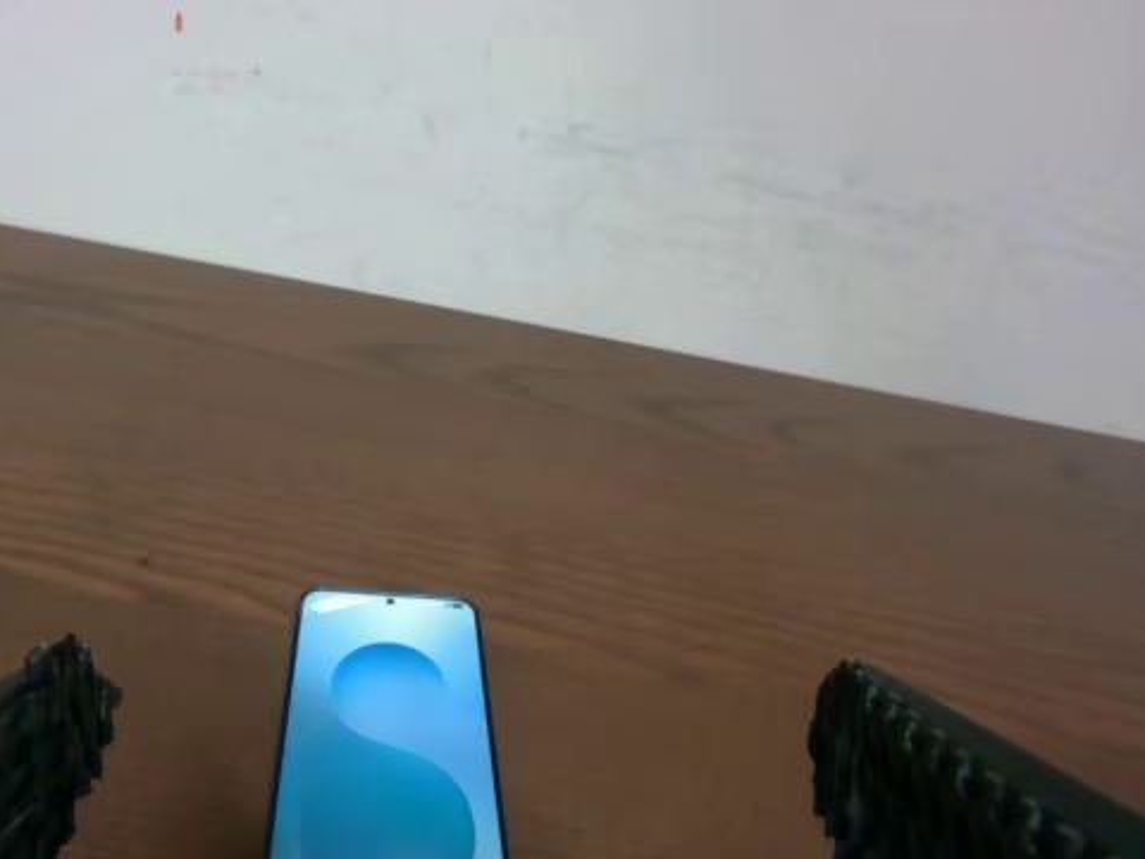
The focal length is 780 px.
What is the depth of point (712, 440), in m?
0.517
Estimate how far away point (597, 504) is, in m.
0.428
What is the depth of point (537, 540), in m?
0.392
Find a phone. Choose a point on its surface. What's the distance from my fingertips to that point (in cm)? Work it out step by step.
Where the fingertips would meet: pixel (451, 704), depth: about 9.5 cm
Phone: pixel (387, 783), depth: about 25.4 cm
Forward = object depth - fingertip depth = 25.4 - 9.5 = 15.9 cm
Right of the fingertips: about -2.3 cm
Down from the fingertips: about 8.3 cm
Straight-line distance = sqrt(forward^2 + right^2 + down^2) = sqrt(15.9^2 + (-2.3)^2 + 8.3^2) = 18.1 cm
